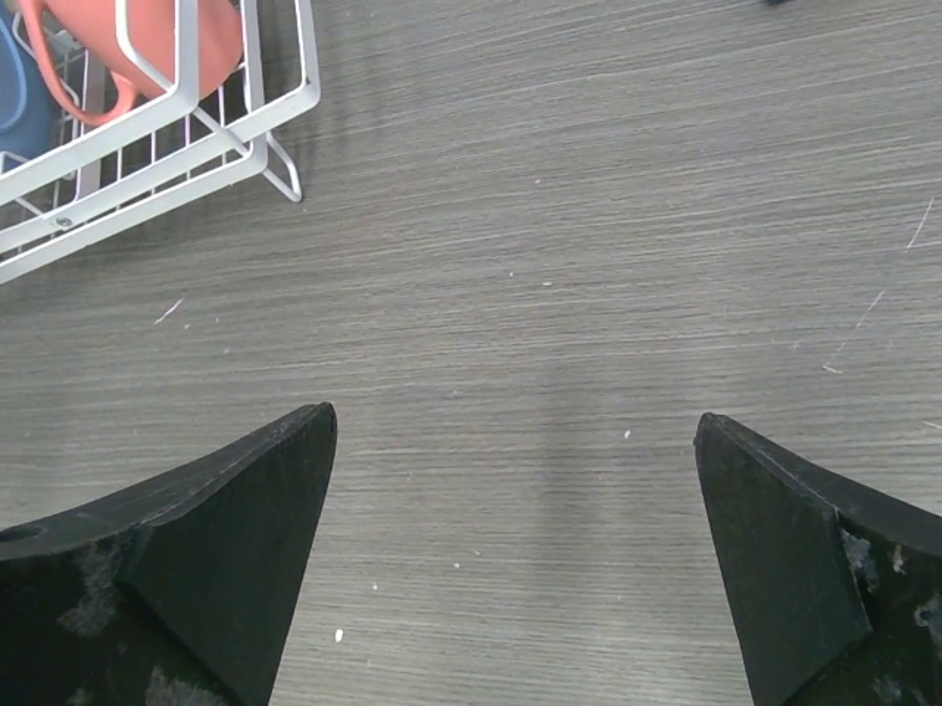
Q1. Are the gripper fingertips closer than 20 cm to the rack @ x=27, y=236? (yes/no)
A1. no

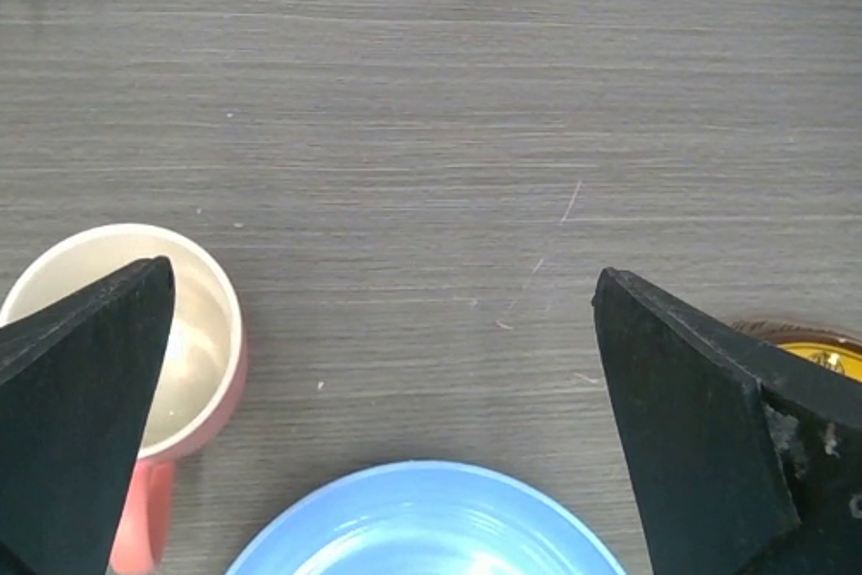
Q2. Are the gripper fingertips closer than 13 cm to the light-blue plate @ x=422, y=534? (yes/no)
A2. no

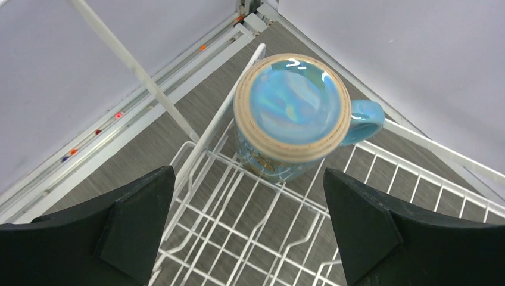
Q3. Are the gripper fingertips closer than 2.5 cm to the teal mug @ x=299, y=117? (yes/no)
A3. no

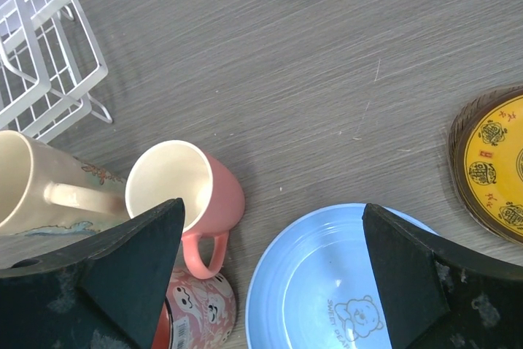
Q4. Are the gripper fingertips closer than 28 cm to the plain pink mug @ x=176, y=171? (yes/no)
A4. yes

